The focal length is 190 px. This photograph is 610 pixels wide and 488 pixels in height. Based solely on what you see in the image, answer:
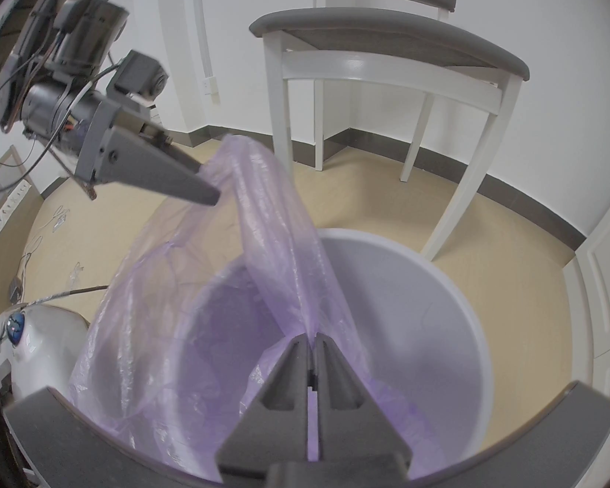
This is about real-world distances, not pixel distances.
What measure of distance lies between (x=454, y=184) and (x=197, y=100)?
54.18 inches

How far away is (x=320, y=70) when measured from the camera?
0.632 feet

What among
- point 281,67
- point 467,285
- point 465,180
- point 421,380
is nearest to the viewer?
point 421,380

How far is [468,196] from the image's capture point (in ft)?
0.88

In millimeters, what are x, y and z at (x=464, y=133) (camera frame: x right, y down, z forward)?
(600, -413, 514)

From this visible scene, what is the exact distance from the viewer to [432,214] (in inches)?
21.01

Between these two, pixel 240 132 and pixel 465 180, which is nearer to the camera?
pixel 465 180

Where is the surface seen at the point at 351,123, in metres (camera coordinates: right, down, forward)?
(0.212, -0.556, 0.774)

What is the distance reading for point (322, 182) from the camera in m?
0.66

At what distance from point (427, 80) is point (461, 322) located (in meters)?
0.28

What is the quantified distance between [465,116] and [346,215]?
1.978 ft

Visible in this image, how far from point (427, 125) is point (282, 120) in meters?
0.67

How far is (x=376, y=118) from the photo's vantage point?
0.69 metres

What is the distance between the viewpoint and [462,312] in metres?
0.12

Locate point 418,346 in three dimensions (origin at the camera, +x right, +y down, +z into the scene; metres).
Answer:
(0.115, 0.106, 0.164)

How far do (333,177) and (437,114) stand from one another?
1.590ft

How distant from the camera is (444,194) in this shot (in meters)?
0.60

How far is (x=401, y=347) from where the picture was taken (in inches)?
7.50

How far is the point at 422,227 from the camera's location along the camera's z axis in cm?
49.8

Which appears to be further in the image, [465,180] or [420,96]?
[420,96]

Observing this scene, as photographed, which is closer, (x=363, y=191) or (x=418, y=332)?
(x=418, y=332)

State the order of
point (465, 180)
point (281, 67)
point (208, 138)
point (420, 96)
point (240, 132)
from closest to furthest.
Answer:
point (281, 67) < point (465, 180) < point (420, 96) < point (240, 132) < point (208, 138)

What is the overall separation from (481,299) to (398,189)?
435 mm
